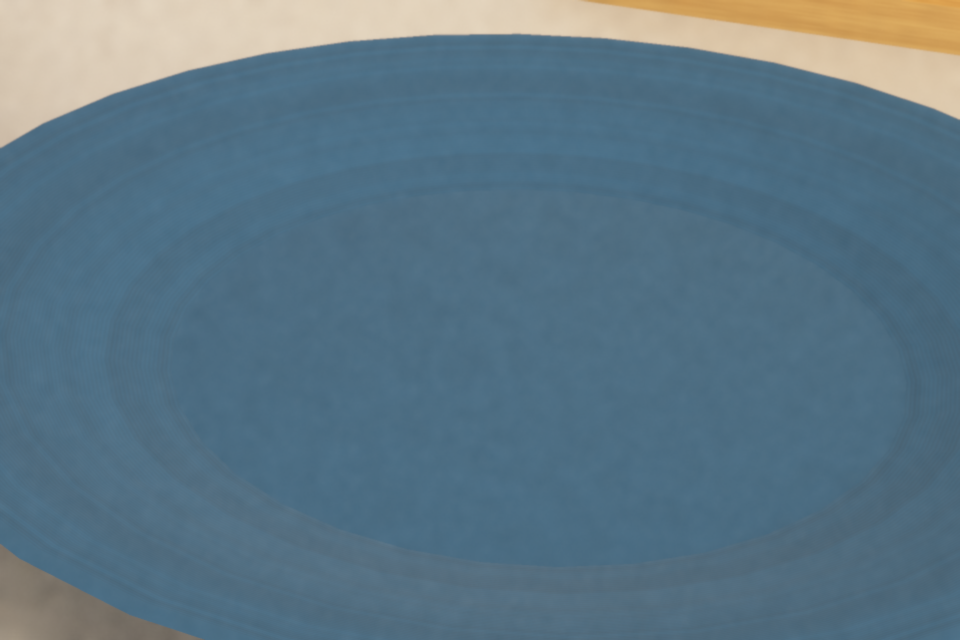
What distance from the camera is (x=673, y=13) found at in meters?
0.514

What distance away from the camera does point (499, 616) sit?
0.254 metres

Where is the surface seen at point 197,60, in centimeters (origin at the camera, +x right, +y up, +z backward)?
(-7.5, 6.9, -47.2)

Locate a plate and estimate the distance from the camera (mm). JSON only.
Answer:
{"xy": [489, 347], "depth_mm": 336}

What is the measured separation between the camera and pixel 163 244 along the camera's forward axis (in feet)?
1.184

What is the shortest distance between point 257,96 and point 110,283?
78 mm

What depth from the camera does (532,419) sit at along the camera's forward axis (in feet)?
1.033

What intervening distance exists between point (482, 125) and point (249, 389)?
0.115 meters

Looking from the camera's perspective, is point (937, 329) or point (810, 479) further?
point (937, 329)

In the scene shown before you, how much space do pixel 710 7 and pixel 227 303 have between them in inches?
8.51

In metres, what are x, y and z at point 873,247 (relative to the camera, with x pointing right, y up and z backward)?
(0.082, 0.015, -0.369)

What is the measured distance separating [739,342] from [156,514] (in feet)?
0.404

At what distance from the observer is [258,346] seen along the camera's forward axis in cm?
33.5

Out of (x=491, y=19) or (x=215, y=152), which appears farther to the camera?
(x=491, y=19)

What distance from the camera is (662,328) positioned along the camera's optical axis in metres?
0.345

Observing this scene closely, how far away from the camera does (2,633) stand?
0.267 m

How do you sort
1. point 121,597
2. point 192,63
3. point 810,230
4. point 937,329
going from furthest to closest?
point 192,63 → point 810,230 → point 937,329 → point 121,597

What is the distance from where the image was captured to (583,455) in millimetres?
305
